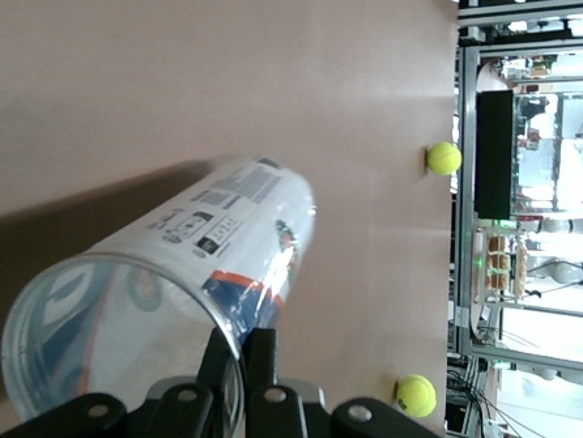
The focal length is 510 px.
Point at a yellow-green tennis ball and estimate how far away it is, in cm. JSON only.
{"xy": [443, 156], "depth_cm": 102.9}
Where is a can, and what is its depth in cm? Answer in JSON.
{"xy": [118, 319], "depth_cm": 20.3}
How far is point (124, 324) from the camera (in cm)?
20.4
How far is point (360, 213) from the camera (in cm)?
64.4
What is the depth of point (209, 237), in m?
0.165
